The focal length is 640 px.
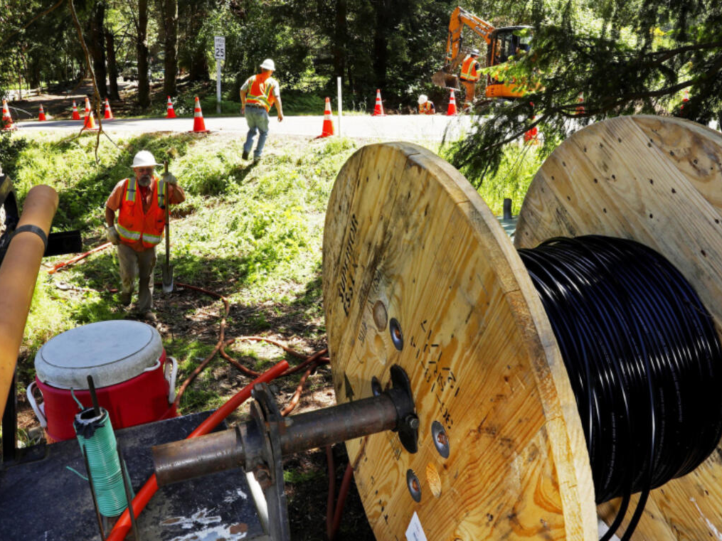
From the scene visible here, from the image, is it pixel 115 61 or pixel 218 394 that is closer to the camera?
pixel 218 394

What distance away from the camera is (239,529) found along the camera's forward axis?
2348 millimetres

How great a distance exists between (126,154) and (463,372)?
11665 mm

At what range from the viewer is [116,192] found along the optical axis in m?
6.49

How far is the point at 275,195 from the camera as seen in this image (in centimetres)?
1007

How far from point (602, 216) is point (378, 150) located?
3.01ft

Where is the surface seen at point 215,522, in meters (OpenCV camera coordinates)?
(-0.54, 0.93, 2.38)

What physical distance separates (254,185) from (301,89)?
47.6ft

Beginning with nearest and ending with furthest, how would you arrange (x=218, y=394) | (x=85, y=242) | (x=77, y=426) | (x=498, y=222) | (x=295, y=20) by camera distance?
(x=498, y=222) < (x=77, y=426) < (x=218, y=394) < (x=85, y=242) < (x=295, y=20)

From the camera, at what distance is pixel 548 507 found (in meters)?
1.35

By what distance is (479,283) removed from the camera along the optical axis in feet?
4.89

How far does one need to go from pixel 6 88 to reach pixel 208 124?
201 inches

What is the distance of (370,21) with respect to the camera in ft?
73.7

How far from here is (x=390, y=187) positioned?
78.0 inches

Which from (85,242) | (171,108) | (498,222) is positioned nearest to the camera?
(498,222)

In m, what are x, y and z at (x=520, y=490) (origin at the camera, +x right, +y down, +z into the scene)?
(0.36, 0.49, 1.42)

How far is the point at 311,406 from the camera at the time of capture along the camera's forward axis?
4.75 meters

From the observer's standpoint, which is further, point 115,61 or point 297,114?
point 115,61

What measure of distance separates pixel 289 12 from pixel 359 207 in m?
21.8

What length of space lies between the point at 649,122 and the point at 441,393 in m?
1.20

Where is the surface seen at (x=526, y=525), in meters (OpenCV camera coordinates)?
(0.37, 0.57, 1.43)

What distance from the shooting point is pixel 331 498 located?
11.8 feet

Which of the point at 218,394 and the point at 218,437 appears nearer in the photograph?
the point at 218,437
